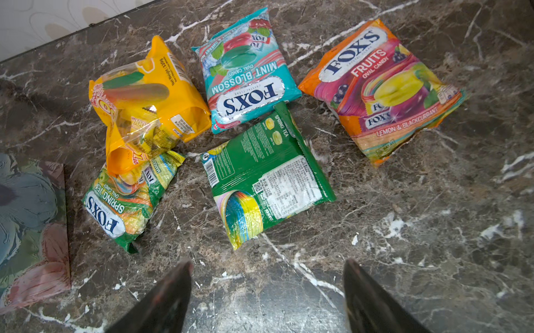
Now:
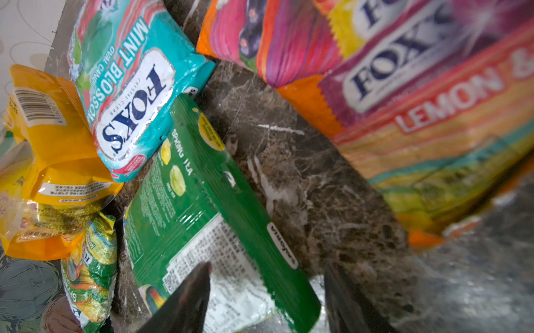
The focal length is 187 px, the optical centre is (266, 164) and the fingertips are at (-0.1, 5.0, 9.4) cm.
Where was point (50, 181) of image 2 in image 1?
[182, 115]
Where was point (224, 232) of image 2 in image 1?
[302, 163]
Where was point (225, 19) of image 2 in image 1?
[327, 87]
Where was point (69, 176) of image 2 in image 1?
[190, 117]
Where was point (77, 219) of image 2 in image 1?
[158, 149]
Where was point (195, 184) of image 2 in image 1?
[289, 141]
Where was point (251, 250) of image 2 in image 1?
[314, 171]
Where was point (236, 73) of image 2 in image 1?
[308, 103]
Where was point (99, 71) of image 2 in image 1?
[238, 71]
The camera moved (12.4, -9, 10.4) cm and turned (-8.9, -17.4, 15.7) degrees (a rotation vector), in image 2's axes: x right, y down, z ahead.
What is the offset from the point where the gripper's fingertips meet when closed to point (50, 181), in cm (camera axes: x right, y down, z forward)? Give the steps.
Match in image 1: (182, 115)
Lens distortion: small
Corrected for the turn = (182, 115) rotated by (8.9, 17.4, -15.7) degrees = (228, 105)
Parallax in x = 228 - 50 = 178 px
Pixels from centre = 228 - 266 = -38 px
Depth = (focal length * move right - pixels from centre * move ahead) / parallax = (187 * 12.4 - (-38) * 10.4) / 178 = (2318.8 - (-395.2)) / 178 = 2714 / 178 = 15.2 cm
Right of the camera ≈ -17.7 cm
Down from the camera ≈ 1.3 cm
From the fingertips = (right, down, depth) - fingertips = (-17.7, 1.3, 15.2) - (-0.1, 5.0, 9.4) = (-17.6, -3.7, 5.8) cm
Is that point where the fingertips would close? no
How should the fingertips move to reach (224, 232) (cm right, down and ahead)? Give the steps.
Match in image 1: (302, 163)
Lens distortion: small
Corrected for the turn = (302, 163) rotated by (8.9, 17.4, -15.7) degrees = (361, 112)
Parallax in x = 361 - 224 = 137 px
Pixels from centre = 361 - 266 = 95 px
Depth = (focal length * move right - pixels from centre * move ahead) / parallax = (187 * 12.4 - 95 * 10.4) / 137 = (2318.8 - 988) / 137 = 1330.8 / 137 = 9.7 cm
Right of the camera ≈ -2.2 cm
Down from the camera ≈ 3.3 cm
From the fingertips = (right, down, depth) - fingertips = (-2.2, 3.3, 9.7) - (-0.1, 5.0, 9.4) = (-2.1, -1.7, 0.3) cm
Is that point where the fingertips would close? maybe
